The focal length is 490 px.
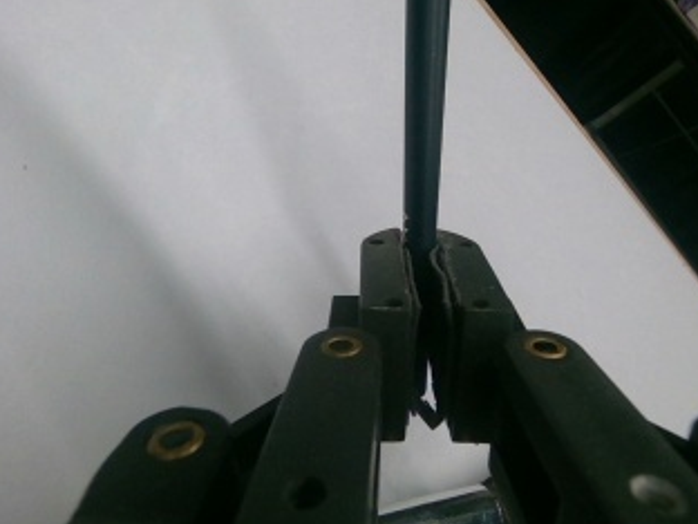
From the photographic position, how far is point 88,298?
0.334ft

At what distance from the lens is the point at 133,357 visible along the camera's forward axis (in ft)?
0.331

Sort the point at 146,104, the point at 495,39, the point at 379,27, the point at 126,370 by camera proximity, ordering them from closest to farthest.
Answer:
the point at 126,370 → the point at 146,104 → the point at 379,27 → the point at 495,39

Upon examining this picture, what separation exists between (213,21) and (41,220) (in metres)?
0.100

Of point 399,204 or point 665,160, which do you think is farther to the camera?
point 665,160

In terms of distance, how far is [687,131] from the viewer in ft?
4.291

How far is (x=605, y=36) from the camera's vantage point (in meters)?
1.387

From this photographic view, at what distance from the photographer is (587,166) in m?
0.317

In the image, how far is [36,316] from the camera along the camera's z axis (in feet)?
0.311

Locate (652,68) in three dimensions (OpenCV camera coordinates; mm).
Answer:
(854, -546, 1311)

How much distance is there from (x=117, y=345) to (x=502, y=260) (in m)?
0.148

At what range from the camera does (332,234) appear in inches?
5.90

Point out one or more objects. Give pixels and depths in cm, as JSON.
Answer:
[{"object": "brush", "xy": [423, 128], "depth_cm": 7.9}]

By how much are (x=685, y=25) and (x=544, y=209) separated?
93.2 centimetres

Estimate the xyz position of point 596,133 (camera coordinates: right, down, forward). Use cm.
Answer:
(76.2, -39.7, 144.9)

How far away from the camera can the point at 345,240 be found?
152 mm

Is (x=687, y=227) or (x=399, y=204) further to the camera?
(x=687, y=227)

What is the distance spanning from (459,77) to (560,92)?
4.723ft
